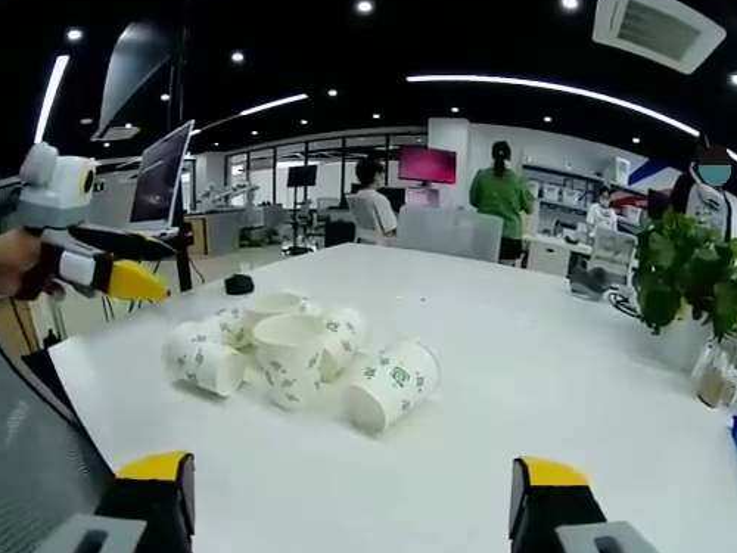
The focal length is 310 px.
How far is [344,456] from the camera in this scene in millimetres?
233

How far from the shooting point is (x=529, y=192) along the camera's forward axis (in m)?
2.204

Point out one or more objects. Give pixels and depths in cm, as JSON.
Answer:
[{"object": "cups", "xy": [292, 351], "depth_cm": 26.6}]

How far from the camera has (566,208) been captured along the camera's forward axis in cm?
416.1

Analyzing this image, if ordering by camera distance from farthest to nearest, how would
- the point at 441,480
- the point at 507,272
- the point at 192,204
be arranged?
the point at 192,204 → the point at 507,272 → the point at 441,480

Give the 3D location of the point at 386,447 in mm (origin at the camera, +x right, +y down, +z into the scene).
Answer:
(18, 151, 247)

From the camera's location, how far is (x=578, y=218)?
411.0 cm

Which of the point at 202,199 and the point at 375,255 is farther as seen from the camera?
the point at 202,199

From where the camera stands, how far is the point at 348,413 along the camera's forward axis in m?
0.289

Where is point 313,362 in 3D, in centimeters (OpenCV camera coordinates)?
(-5.2, 8.0, 28.3)

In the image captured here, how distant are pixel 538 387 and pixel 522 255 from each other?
8.270ft

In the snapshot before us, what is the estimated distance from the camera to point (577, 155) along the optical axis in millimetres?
4039

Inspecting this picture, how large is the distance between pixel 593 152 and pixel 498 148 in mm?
3465

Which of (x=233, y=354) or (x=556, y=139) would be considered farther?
(x=556, y=139)

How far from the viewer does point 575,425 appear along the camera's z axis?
0.262 meters

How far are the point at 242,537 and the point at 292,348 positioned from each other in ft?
0.545

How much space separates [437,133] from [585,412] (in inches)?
208.57

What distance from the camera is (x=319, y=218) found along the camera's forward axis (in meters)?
5.122
